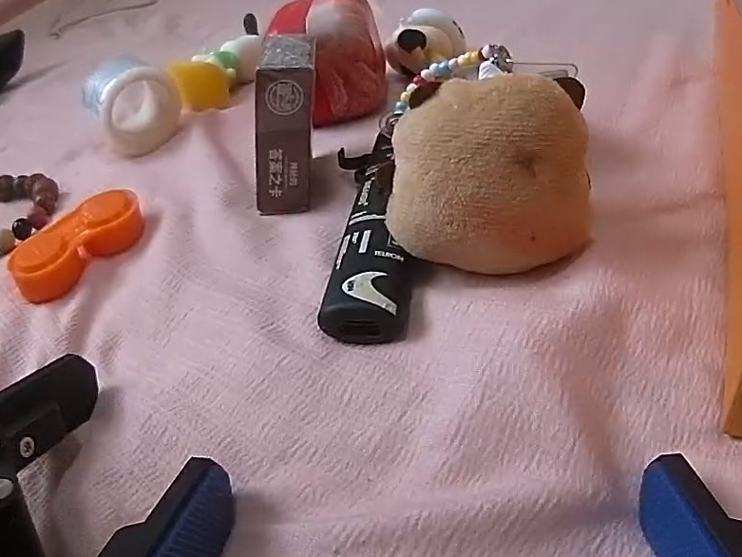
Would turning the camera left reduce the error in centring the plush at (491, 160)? No
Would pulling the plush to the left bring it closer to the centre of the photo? Yes
